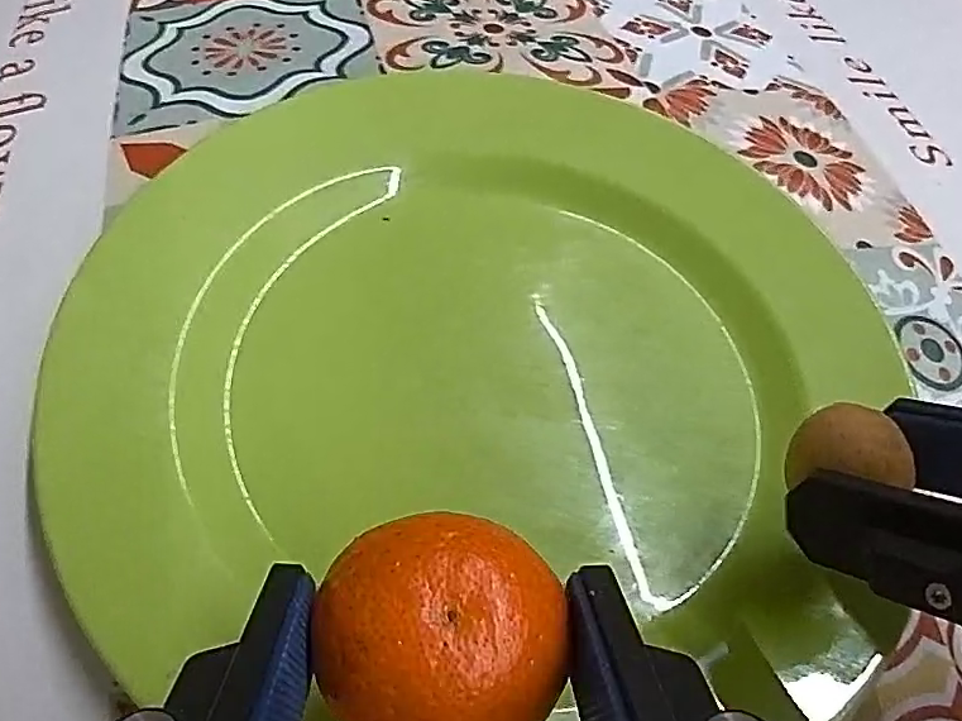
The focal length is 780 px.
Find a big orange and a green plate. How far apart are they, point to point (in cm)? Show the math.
Big orange: pixel (438, 638), depth ≈ 9.8 cm
Green plate: pixel (515, 301), depth ≈ 20.7 cm
Gap in the image plane ≈ 5.9 cm
Depth gap = 20.7 - 9.8 = 10.9 cm
Straight-line distance = sqrt(gap in the image plane^2 + depth gap^2) = sqrt(5.9^2 + 10.9^2) = 12.4 cm
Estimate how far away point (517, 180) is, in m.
0.227
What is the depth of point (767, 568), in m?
0.164
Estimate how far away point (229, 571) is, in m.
0.154
